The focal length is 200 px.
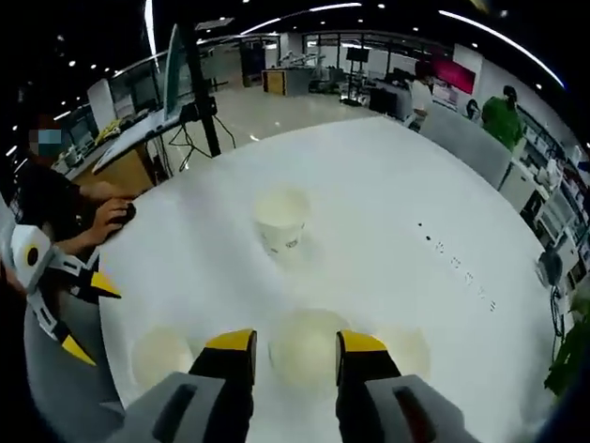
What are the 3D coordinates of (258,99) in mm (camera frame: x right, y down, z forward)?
(-805, -2748, 3731)

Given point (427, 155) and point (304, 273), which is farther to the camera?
point (427, 155)

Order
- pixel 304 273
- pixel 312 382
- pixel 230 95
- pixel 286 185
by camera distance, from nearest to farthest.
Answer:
pixel 312 382 → pixel 304 273 → pixel 286 185 → pixel 230 95

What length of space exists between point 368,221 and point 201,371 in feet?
1.115

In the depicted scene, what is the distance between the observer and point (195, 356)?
7.26 inches

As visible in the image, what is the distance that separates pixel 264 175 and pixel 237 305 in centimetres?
28.9

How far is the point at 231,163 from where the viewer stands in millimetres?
477

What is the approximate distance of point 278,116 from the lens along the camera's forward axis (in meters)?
2.734

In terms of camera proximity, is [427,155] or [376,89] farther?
[376,89]

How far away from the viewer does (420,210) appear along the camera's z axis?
367 millimetres

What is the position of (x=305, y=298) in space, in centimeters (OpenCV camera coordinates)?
(1.4, 10.2, 24.7)

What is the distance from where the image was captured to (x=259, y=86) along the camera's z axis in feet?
15.578

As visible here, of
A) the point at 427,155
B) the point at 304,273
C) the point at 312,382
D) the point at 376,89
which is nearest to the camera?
the point at 312,382

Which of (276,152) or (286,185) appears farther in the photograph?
(276,152)

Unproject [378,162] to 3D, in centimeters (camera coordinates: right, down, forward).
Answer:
(22.8, -16.4, 49.0)

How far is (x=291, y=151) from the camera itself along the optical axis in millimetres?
512

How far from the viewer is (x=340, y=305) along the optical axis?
0.240m

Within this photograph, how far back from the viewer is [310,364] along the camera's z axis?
7.37 inches

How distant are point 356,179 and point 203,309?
0.398 meters

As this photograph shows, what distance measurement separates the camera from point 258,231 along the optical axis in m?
0.325

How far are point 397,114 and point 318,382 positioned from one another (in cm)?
396.9

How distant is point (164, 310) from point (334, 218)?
321mm

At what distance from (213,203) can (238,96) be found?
5.094 m
